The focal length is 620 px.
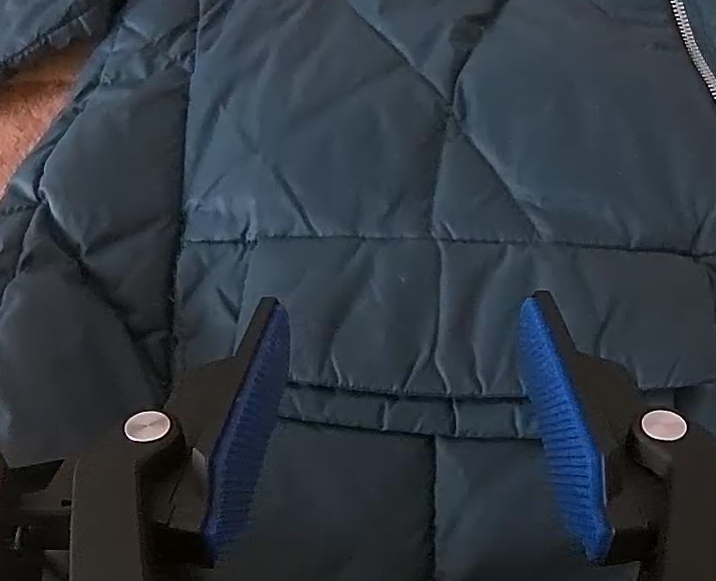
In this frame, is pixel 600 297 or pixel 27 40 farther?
pixel 27 40

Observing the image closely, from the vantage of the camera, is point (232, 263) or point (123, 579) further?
point (232, 263)

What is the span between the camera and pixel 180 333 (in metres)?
0.19

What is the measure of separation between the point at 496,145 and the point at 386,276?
58mm

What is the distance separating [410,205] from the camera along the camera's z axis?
0.19 m

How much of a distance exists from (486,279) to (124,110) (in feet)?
0.46

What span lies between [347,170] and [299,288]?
4.2 cm

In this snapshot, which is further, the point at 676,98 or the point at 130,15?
the point at 130,15

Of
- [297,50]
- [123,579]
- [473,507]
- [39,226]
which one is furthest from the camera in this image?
[297,50]

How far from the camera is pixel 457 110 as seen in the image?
0.20m

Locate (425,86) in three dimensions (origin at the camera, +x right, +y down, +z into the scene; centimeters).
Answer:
(2.3, -7.0, 20.2)

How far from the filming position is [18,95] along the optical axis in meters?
0.25

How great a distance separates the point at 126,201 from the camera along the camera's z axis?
19.5 centimetres

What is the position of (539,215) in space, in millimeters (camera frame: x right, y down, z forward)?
(56, -22, 183)

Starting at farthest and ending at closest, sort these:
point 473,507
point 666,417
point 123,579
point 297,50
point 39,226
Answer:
point 297,50 > point 39,226 > point 473,507 > point 666,417 > point 123,579

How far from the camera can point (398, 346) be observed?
170 millimetres

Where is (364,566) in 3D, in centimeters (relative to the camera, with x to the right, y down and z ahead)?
(0.1, 7.6, 15.6)

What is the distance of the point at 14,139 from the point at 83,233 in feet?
0.31

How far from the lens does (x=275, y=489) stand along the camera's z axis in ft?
0.54

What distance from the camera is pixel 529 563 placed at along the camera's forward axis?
15.5 cm

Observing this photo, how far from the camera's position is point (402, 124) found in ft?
0.65

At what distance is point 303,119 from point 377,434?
0.10 metres

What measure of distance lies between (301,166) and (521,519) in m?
0.13
